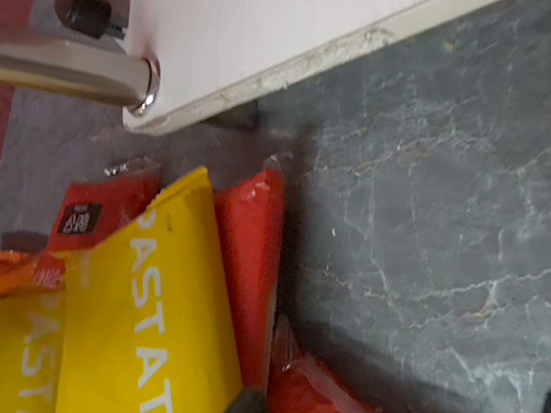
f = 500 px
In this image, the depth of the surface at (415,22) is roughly 16.3 centimetres.
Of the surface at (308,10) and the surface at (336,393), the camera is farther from the surface at (336,393).
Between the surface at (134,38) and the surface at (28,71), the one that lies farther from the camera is the surface at (134,38).
